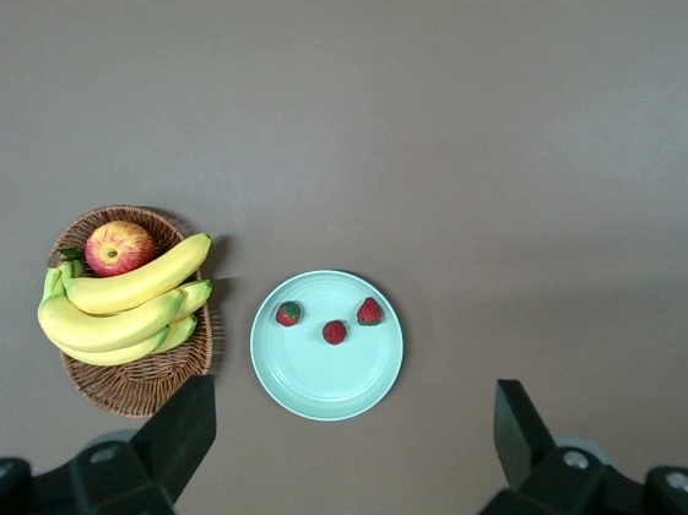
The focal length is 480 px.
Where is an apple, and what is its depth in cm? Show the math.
Position in the image: (119, 245)
Opposite edges: (108, 222), (128, 269)
Apparent span = √((128 − 108)² + (269 − 222)²) = 51 px
Physical span ≈ 6.3 cm
Depth = focal length × physical span ÷ apparent span = 480 × 6.3 ÷ 51 = 59.3 cm
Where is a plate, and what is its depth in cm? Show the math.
Position in the image: (321, 380)
Opposite edges: (250, 345), (402, 345)
Apparent span = 402 − 250 = 152 px
Physical span ≈ 20.0 cm
Depth = focal length × physical span ÷ apparent span = 480 × 20.0 ÷ 152 = 63.2 cm
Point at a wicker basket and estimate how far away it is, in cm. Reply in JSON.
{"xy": [133, 389], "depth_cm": 63.8}
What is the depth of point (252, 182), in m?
0.634
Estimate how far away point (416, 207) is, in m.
0.630
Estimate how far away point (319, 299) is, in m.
0.635
